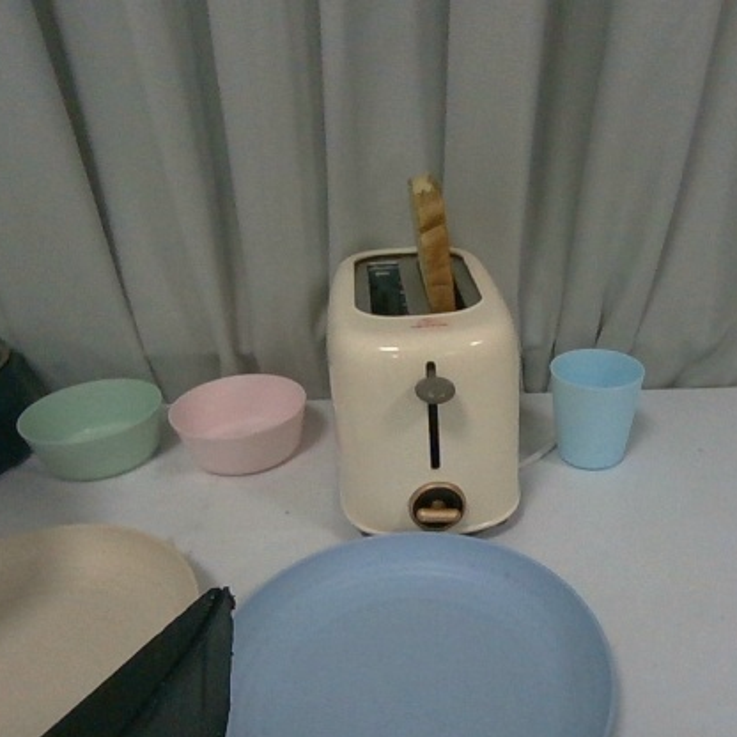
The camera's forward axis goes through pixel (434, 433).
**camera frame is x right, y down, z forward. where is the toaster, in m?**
-0.006, -0.033, 0.436

